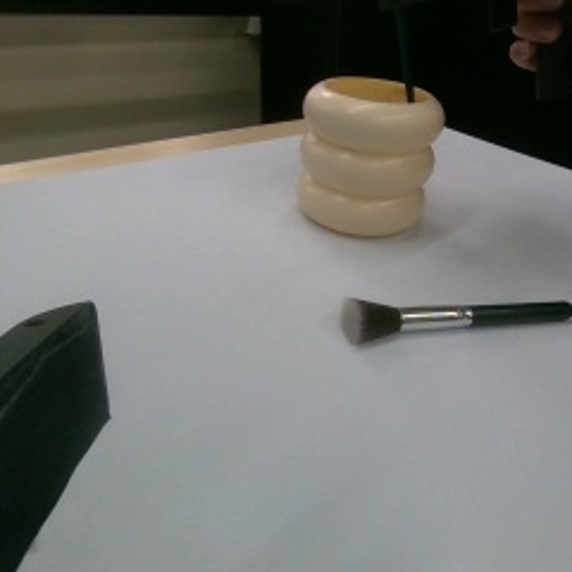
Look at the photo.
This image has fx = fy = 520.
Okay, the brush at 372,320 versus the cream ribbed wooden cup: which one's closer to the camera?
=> The brush
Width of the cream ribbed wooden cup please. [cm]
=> 9.4 centimetres
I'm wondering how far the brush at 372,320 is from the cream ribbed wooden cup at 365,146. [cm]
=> 13.2 centimetres
